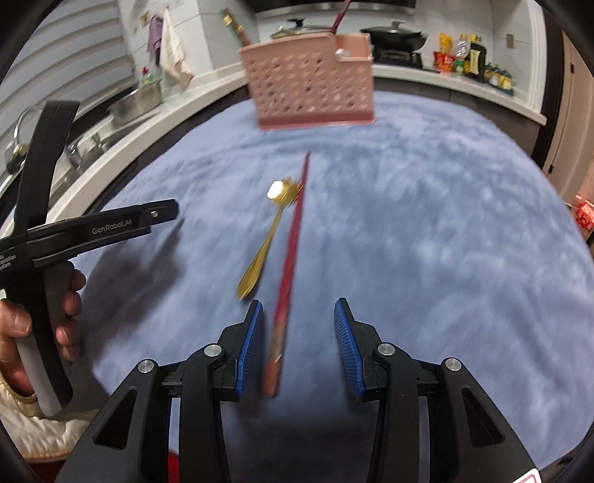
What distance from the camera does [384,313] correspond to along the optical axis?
120 mm

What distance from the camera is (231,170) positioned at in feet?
0.807

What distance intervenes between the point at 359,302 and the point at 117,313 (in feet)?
0.624

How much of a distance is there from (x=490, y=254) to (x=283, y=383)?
16.5cm

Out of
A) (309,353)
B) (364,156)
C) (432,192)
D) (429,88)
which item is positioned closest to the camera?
(309,353)

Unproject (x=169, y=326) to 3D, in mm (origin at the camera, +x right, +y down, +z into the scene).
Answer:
(-89, 52, 134)

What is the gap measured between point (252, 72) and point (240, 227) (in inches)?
9.86

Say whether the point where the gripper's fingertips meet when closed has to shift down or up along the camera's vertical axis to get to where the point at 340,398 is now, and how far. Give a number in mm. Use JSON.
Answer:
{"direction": "down", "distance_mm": 36}

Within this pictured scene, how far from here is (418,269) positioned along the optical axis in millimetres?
133

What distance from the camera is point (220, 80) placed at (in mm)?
720

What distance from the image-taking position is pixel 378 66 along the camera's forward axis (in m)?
0.589

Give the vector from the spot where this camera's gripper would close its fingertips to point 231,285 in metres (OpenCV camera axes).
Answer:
(-0.045, -0.012, 0.019)

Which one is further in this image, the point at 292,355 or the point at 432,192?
the point at 432,192

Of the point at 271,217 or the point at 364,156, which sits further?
the point at 364,156

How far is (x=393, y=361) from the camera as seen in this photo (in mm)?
69

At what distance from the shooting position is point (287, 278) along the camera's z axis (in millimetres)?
143

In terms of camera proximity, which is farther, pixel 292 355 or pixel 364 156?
pixel 364 156

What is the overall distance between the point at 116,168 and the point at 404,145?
49.8 cm

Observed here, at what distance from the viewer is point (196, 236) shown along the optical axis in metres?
0.184

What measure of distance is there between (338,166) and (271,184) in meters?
0.070

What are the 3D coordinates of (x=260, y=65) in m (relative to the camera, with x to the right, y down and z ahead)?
(-0.053, -0.258, 0.244)

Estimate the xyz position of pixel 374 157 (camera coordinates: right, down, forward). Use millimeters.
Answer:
(81, -98, 222)

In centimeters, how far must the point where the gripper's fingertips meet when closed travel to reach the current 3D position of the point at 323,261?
3.9

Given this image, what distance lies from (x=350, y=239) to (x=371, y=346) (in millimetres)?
91

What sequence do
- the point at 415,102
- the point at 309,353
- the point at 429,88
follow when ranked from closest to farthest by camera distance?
the point at 309,353 < the point at 415,102 < the point at 429,88

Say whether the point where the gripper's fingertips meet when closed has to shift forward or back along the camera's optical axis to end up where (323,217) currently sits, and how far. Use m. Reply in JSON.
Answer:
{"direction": "forward", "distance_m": 0.048}

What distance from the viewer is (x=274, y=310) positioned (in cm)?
13.2
